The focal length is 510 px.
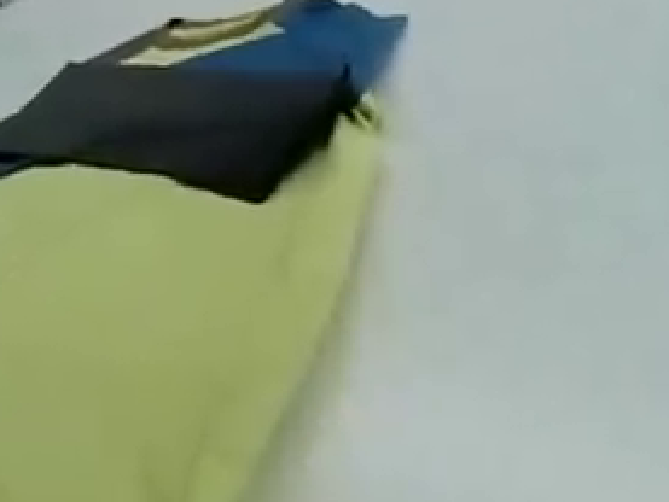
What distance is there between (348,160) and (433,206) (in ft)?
0.151

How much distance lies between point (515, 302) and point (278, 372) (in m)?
0.085

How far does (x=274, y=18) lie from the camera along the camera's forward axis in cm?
39.2

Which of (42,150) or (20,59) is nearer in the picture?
(42,150)

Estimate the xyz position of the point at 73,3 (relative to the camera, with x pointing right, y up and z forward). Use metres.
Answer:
(-0.414, 0.475, 0.766)

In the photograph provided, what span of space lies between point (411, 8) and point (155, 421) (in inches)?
14.13

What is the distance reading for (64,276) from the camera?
8.53 inches

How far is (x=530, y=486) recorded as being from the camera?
125 mm

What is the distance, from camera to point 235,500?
13.2 cm

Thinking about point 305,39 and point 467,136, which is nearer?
point 467,136

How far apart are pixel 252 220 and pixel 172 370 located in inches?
3.07

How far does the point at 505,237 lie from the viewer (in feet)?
0.627

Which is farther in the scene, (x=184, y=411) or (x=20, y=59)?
(x=20, y=59)

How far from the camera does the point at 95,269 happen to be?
0.215m

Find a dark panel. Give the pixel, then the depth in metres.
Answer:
(177, 112), 0.297 metres

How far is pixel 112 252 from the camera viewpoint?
221 millimetres

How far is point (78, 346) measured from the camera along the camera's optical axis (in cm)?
18.2

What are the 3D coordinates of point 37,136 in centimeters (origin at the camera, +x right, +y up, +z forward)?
(-21.0, 9.6, 33.0)
